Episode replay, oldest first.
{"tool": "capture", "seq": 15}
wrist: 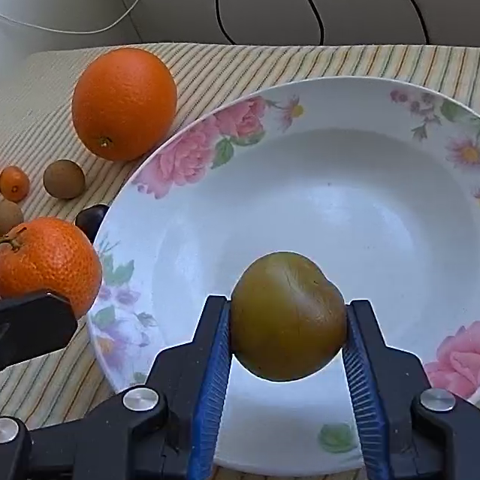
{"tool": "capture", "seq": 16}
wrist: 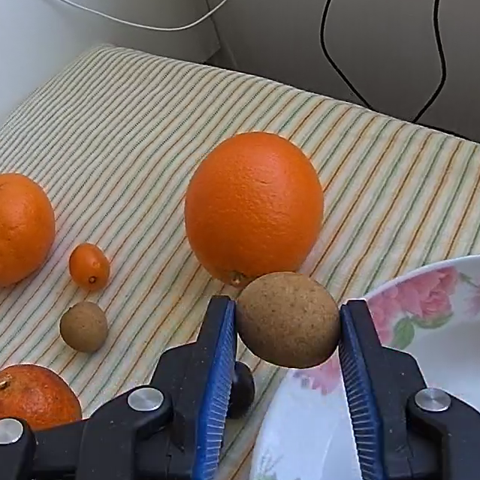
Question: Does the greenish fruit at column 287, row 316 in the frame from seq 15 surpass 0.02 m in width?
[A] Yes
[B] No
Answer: [A] Yes

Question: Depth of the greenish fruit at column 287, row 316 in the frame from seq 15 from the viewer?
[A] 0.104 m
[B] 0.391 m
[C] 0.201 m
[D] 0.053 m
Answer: [A] 0.104 m

